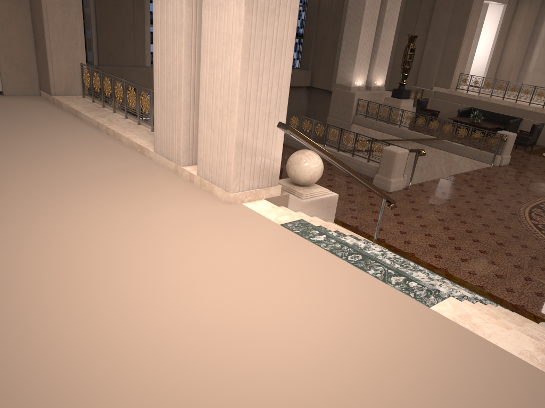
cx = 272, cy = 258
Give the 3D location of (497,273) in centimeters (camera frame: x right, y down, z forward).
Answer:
(315, 23, 657)

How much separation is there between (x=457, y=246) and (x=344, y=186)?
2.85 meters

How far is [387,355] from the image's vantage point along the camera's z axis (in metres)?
3.10

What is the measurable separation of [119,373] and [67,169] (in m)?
3.79

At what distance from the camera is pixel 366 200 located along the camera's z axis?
8.75 meters

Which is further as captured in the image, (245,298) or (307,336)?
(245,298)

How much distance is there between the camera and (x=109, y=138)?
7100 millimetres

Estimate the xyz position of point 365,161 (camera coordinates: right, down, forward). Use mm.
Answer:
(2049, -2121, 10289)

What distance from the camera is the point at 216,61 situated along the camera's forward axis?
482 centimetres

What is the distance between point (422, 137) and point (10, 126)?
35.1ft

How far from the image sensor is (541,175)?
11836mm

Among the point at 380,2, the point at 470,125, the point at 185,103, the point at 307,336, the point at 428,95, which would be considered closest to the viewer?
the point at 307,336

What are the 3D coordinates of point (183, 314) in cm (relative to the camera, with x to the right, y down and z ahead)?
(-62, 40, 327)

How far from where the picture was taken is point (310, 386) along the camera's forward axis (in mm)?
2762

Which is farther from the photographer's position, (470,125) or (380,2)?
(470,125)

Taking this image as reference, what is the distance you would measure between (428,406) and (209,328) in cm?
145

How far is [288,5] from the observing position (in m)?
4.63

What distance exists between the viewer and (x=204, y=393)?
8.59ft

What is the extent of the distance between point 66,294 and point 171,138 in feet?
10.1

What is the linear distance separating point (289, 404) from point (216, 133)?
133 inches

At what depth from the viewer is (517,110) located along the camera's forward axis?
52.0 ft

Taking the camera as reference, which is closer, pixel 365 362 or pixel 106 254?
pixel 365 362

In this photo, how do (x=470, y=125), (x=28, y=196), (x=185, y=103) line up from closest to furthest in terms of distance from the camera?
(x=28, y=196)
(x=185, y=103)
(x=470, y=125)
